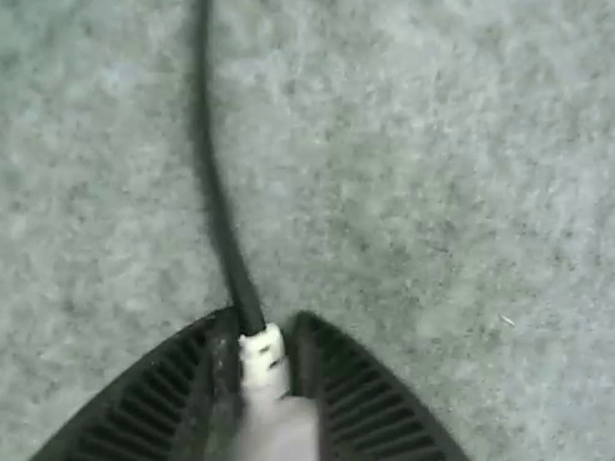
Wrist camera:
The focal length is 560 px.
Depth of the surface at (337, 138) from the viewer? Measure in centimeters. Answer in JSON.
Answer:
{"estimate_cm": 12.3}
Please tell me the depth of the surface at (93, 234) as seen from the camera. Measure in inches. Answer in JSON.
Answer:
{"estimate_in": 4.1}
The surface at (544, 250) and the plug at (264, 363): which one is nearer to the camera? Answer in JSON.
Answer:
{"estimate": "plug at (264, 363)"}
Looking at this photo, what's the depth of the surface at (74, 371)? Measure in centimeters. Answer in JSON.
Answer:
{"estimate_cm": 11.0}
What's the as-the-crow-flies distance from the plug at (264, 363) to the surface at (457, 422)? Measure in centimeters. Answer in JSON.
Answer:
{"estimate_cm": 6.6}
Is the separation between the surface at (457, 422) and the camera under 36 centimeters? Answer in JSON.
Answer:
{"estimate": true}
